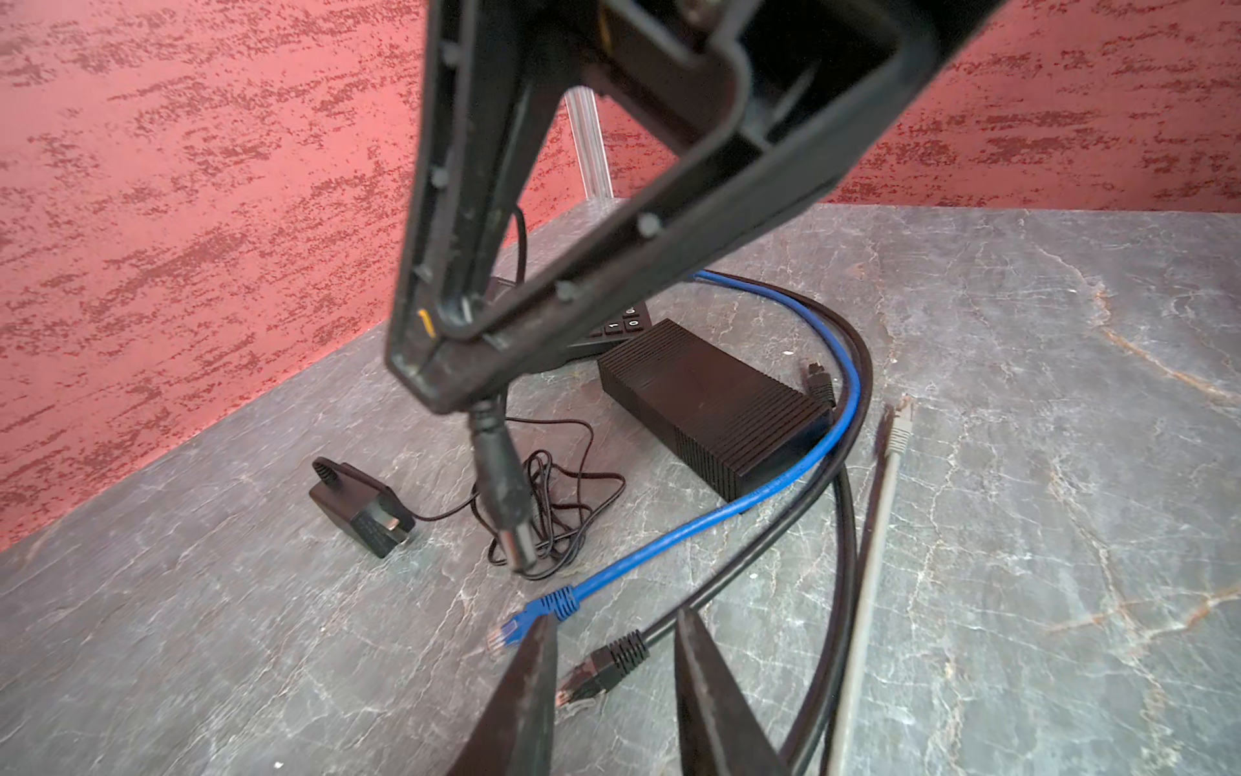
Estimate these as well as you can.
Operator: Which direction, right or left from the camera's perspective, does the black plug travel if someone pushes it directly away from the adapter? Return JSON.
Robot: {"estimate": "right"}
Operator: If a laser pointer held at the black plug put its dot on the adapter, in which direction across the image was it shining, right or left? Return JSON.
Robot: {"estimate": "left"}
